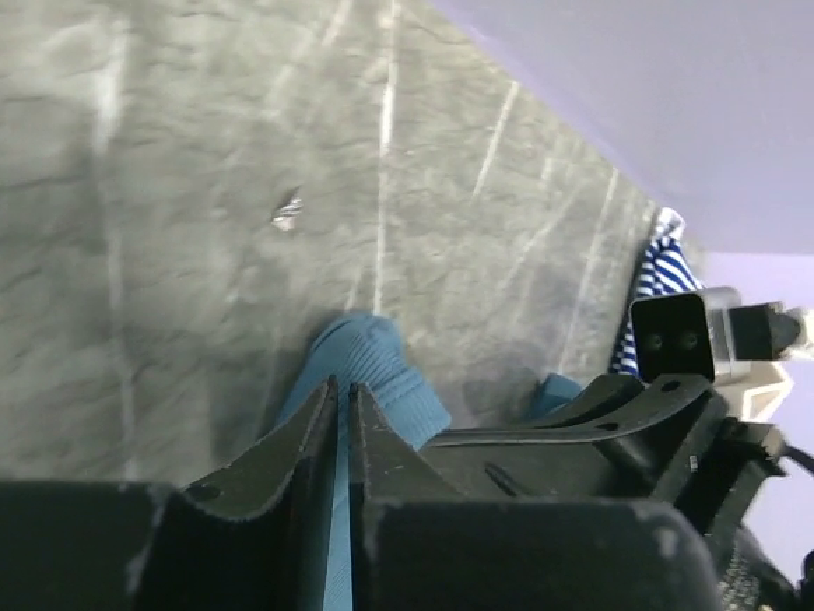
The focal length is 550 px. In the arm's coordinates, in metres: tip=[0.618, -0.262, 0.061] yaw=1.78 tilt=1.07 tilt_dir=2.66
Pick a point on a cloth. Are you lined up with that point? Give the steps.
Cloth: pixel (358, 348)
Where the gripper would land if it went straight down: (259, 373)
Offset right in the picture ≈ 0.015 m
Offset up in the picture ≈ 0.009 m
Picture right, in the arm's axes = (cos(yaw), sin(yaw)) = (cos(1.78), sin(1.78)) = (-0.208, 0.978)
Picture up, in the arm's axes = (-sin(yaw), cos(yaw)) = (-0.978, -0.208)
Move = offset right × picture right + offset up × picture up = 0.015 × (-0.208, 0.978) + 0.009 × (-0.978, -0.208) = (-0.012, 0.013) m
New position = tip + move = (0.618, -0.262) + (-0.012, 0.013) = (0.606, -0.249) m
Distance to move = √((-0.012)² + 0.013²) = 0.018 m
Lined up (within 0.02 m)? 0.018 < 0.02, so yes
